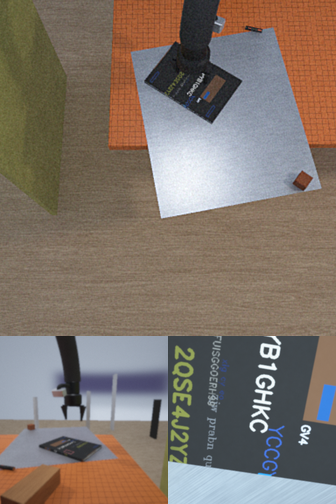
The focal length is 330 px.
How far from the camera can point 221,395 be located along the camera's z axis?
0.630 feet

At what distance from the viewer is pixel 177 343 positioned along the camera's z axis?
0.603ft

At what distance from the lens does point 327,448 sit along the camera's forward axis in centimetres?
19.8

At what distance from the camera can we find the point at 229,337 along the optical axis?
0.590ft

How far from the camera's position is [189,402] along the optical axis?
0.641 ft

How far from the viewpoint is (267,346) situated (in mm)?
180

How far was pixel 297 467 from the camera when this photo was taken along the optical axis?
0.671 ft

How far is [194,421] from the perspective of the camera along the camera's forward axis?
200 mm

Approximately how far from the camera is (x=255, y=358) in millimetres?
183
